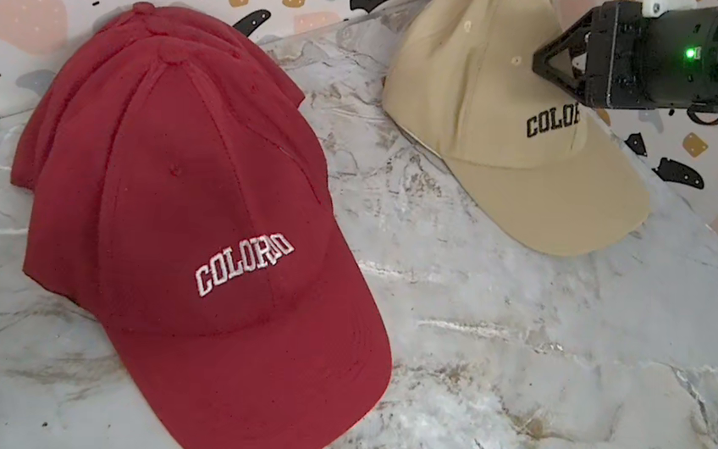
> What's the distance to the surface at (x=274, y=405) from the camera position?
roughly 33.1 cm
> What's the distance to the red caps at pixel (x=190, y=225) from the camera position?
roughly 31.5 cm
> What's the distance to the corner cap at pixel (x=488, y=85) from the camera position?
roughly 46.4 cm
> What's the distance to the surface at (x=529, y=389) from the camera position?
roughly 39.7 cm
